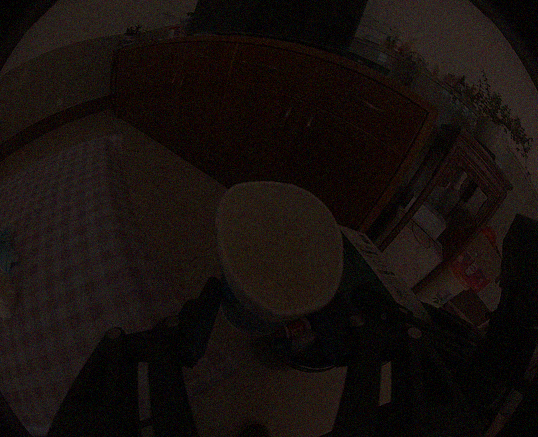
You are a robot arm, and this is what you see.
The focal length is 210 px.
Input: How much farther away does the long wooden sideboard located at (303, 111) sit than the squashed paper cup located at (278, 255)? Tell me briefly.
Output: Around 0.502m deeper.
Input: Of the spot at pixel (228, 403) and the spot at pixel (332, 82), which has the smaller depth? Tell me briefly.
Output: I'd say the spot at pixel (228, 403).
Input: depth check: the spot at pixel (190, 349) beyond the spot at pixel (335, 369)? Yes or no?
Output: No
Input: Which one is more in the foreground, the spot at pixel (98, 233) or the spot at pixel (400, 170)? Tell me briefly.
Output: The spot at pixel (98, 233) is closer.
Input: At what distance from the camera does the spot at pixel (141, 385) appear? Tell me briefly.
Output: The spot at pixel (141, 385) sits about 0.106m away.
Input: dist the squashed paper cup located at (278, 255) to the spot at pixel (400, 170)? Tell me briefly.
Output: Around 0.627m, point to point.
